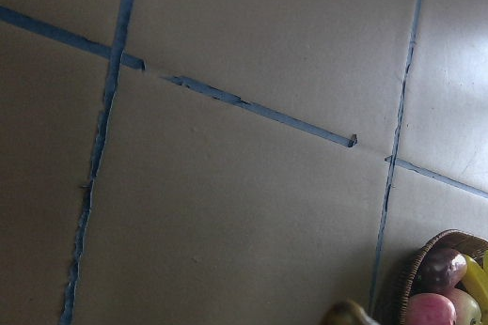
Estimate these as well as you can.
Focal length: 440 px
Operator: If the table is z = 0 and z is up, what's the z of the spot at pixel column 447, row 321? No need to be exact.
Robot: Relative to the table, the height of the spot at pixel column 447, row 321 is 86 millimeters.
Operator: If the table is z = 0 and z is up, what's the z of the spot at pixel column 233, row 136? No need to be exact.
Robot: Measured up from the table, the spot at pixel column 233, row 136 is at 0 millimeters.
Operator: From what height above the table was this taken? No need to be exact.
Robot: The lens's height over the table is 376 millimeters.
